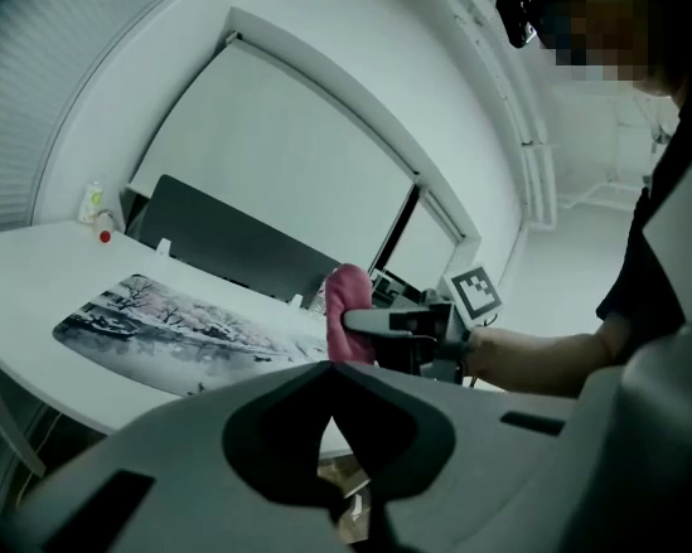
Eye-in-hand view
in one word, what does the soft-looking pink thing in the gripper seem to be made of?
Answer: fabric
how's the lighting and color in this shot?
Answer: a bit dim with a cool, greenish tint
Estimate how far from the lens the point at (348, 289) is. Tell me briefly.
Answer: Somewhere near 0.240 m.
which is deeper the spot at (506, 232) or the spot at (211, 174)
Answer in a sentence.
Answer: The spot at (506, 232), it's more distant.
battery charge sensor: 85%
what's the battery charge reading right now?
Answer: 85%
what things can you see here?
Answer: a white table with a painted mat, a dark panel, a small bottle, a window blind, and a person's arm by a gripper holding something pink.
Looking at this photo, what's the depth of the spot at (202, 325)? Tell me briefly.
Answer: Approximately 0.343 m.
